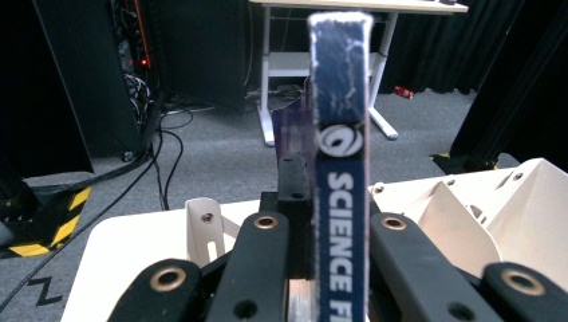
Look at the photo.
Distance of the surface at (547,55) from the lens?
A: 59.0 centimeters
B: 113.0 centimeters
B
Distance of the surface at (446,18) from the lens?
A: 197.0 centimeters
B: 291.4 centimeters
A
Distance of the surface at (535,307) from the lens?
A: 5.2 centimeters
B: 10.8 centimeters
A
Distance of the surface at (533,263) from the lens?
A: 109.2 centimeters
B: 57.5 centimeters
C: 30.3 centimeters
C
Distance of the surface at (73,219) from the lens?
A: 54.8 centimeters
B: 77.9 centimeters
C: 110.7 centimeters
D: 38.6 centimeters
C
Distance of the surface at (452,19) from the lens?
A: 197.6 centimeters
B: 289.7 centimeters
A
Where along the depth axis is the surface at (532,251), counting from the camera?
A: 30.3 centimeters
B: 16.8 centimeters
A
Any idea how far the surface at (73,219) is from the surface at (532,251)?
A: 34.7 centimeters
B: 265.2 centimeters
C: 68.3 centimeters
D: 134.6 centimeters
D
